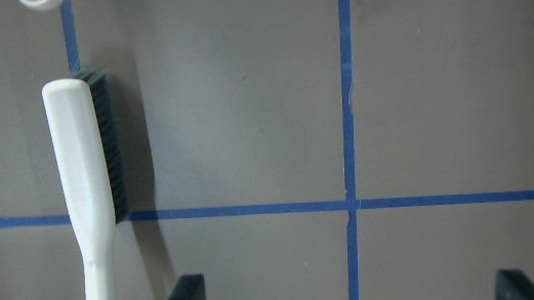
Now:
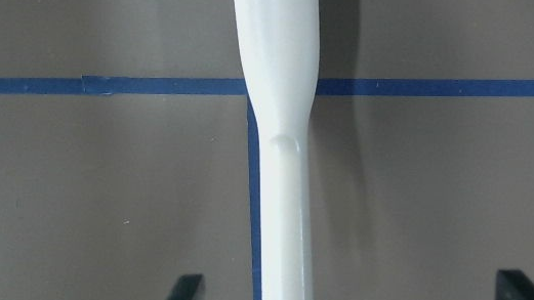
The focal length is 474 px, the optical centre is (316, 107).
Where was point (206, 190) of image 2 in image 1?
[75, 280]
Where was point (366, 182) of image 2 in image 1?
[172, 269]
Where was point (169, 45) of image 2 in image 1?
[43, 197]
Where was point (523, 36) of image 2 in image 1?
[251, 181]
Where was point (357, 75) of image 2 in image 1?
[157, 208]
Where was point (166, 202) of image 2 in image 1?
[51, 288]
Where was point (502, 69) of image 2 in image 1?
[242, 199]
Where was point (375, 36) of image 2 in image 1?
[165, 185]
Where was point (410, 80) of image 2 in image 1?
[190, 209]
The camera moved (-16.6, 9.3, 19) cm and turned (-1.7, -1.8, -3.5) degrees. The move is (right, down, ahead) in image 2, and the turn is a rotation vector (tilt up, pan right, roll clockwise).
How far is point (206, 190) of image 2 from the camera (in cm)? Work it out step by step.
Match in image 1: (75, 280)
Lens distortion: small
Without the rotation = (75, 280) rotated by (1.7, 1.8, 3.5) degrees = (86, 248)
Disparity in x = 86 - 206 = -120 px
Pixels from centre = 86 - 316 = -230 px
Depth = (focal length * move right - pixels from centre * move ahead) / disparity = (474 * (-16.6) - (-230) * 19) / (-120) = (-7868.4 - (-4370)) / (-120) = -3498.4 / (-120) = 29.2 cm
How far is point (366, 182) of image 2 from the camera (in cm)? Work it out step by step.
Match in image 1: (172, 269)
Lens distortion: small
Without the rotation = (172, 269) rotated by (1.7, 1.8, 3.5) degrees = (180, 244)
Disparity in x = 180 - 366 = -186 px
Pixels from centre = 180 - 316 = -136 px
Depth = (focal length * move right - pixels from centre * move ahead) / disparity = (474 * (-16.6) - (-136) * 19) / (-186) = (-7868.4 - (-2584)) / (-186) = -5284.4 / (-186) = 28.4 cm
